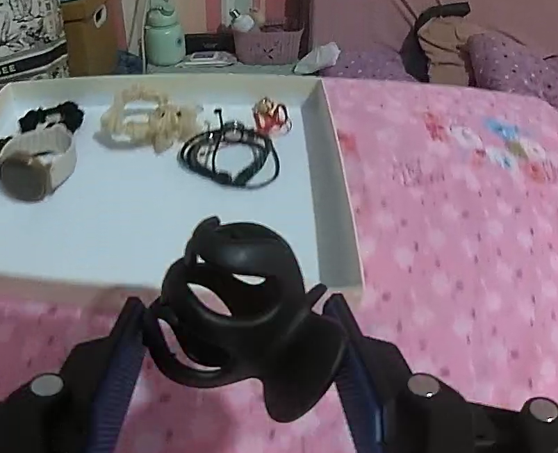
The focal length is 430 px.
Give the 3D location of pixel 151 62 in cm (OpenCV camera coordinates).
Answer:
(-35.5, -46.0, 110.6)

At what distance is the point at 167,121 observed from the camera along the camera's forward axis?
0.337 metres

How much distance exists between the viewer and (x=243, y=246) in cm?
10.4

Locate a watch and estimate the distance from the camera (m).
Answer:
(37, 163), 0.278 m

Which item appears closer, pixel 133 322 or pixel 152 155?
pixel 133 322

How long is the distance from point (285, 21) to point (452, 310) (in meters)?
1.111

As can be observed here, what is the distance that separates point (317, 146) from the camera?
35.4 cm

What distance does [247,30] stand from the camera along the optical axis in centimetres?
106.8

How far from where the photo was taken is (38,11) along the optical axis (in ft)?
2.216

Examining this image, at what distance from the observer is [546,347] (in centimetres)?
23.4

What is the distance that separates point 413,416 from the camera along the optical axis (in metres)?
0.072

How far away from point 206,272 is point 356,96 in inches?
13.90

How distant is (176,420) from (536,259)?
0.269 m

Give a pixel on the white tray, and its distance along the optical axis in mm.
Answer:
(338, 180), 298 mm

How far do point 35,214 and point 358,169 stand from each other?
10.15 inches

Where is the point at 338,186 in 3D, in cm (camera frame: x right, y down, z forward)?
(4.2, -2.7, 29.6)

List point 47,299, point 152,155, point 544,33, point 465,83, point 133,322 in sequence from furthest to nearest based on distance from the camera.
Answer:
1. point 544,33
2. point 465,83
3. point 152,155
4. point 47,299
5. point 133,322

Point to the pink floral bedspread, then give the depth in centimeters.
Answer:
(474, 236), 29.5 centimeters

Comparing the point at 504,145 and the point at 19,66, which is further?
the point at 19,66

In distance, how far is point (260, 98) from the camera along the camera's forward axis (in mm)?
398
